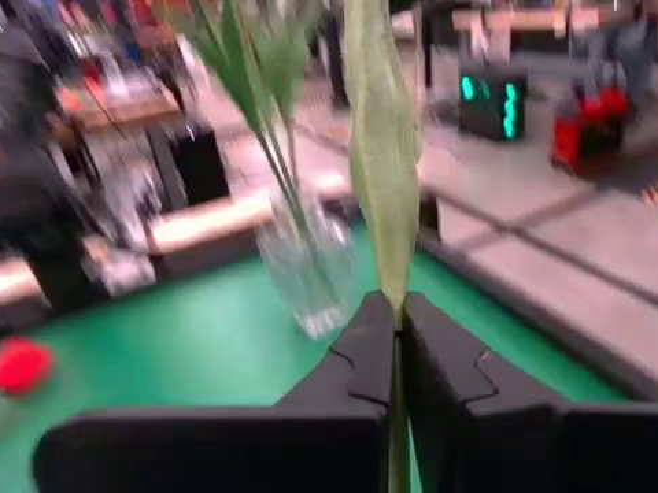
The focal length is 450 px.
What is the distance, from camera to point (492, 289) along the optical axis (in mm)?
418

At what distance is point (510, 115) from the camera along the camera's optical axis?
3.14 m

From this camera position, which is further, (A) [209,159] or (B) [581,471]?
(A) [209,159]

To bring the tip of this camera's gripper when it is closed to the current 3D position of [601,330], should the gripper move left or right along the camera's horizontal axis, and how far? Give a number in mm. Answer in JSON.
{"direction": "right", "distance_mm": 938}

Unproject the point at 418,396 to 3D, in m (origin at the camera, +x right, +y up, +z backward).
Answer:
(0.017, -0.027, -0.081)

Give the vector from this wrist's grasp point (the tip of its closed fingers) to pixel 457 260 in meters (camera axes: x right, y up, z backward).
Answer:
(0.121, 0.003, -0.356)

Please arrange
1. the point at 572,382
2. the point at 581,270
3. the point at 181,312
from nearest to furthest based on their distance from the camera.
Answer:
the point at 572,382 → the point at 181,312 → the point at 581,270

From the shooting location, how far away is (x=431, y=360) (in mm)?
73

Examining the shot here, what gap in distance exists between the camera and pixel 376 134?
0.11 meters

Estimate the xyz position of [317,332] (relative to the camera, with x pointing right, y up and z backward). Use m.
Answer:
(-0.010, -0.080, -0.417)

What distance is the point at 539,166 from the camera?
9.400ft

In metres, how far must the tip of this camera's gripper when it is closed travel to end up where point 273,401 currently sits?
0.27

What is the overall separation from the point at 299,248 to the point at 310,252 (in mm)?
10

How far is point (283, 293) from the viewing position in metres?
0.41

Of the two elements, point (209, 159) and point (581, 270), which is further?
point (209, 159)

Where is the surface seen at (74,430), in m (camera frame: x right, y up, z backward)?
(-0.020, -0.014, -0.035)

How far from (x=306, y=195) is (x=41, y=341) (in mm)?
320

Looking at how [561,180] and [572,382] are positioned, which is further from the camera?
[561,180]

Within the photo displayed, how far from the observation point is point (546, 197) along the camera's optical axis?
246.1 cm

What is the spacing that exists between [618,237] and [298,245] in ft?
7.03

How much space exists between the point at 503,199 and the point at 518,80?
41.92 inches

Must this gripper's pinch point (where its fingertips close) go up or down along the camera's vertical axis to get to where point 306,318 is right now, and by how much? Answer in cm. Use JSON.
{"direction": "down", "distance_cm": 4.8}

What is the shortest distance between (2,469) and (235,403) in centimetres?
17.1

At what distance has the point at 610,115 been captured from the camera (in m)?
2.71

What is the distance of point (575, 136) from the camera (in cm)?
260.2

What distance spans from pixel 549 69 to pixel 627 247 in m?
1.59

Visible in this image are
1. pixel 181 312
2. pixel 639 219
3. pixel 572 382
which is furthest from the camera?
pixel 639 219
